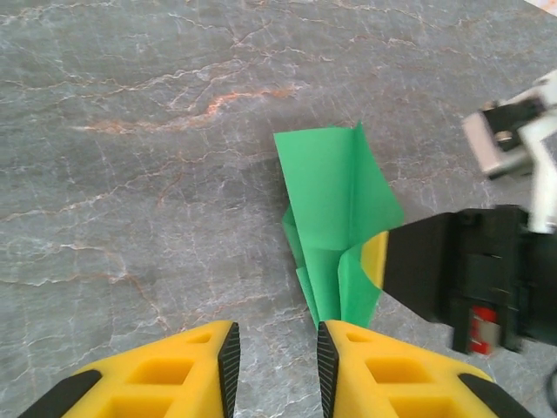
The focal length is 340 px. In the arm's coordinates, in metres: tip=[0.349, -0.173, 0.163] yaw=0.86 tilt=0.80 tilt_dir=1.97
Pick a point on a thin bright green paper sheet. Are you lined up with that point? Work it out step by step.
Thin bright green paper sheet: at (343, 200)
Going straight down, the gripper lands at: (187, 313)
Error right in the image ≈ 0.109 m
Error up in the image ≈ 0.082 m
Image right, in the arm's axes = (cos(yaw), sin(yaw)) = (cos(0.86), sin(0.86)) = (0.652, 0.758)
Image up, in the arm's axes = (-sin(yaw), cos(yaw)) = (-0.758, 0.652)
Move = error right · image right + error up · image up = 0.109 · (0.652, 0.758) + 0.082 · (-0.758, 0.652) = (0.009, 0.136) m
Goal = tip + move = (0.349, -0.173) + (0.009, 0.136) = (0.358, -0.037) m
Distance to move = √(0.009² + 0.136²) = 0.136 m
Lined up (within 0.02 m)? 0.136 ≥ 0.02, so no
